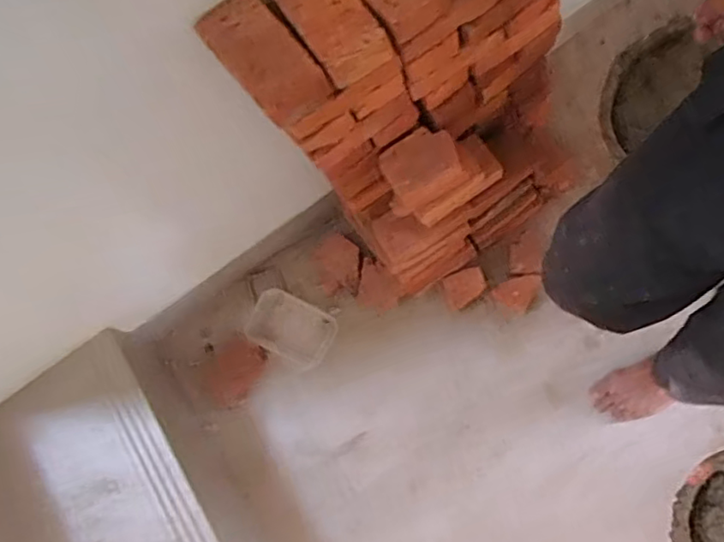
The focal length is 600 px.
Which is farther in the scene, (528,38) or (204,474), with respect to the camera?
(204,474)

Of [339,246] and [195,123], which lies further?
[339,246]

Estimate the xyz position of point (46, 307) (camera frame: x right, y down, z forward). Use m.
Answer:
(-0.523, 0.058, 1.057)

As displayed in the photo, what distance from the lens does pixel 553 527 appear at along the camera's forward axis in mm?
1069

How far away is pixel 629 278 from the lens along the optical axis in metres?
0.582

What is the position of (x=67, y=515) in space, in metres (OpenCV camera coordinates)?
(-0.493, 0.408, 1.094)

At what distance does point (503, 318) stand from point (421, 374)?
193mm

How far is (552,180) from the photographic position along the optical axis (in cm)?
110.4

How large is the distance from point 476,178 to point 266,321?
1.763ft

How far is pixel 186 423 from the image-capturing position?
1.235 m

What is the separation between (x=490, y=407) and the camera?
1.142 metres

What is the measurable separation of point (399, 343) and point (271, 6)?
2.293ft

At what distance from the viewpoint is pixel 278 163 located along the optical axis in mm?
1102

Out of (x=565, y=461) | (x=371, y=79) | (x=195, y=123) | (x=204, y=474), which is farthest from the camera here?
(x=204, y=474)

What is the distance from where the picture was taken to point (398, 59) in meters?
0.690

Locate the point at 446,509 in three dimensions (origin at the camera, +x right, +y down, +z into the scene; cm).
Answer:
(15.4, 42.0, 109.0)

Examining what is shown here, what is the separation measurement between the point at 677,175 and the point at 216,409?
0.989 meters

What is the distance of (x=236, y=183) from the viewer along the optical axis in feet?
3.575

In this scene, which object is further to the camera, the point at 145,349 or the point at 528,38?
the point at 145,349

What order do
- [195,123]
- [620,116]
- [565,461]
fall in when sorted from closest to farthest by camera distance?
[620,116]
[195,123]
[565,461]

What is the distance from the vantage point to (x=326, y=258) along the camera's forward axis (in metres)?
1.236

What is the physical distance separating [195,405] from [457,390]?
0.514m

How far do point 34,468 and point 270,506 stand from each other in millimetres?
408
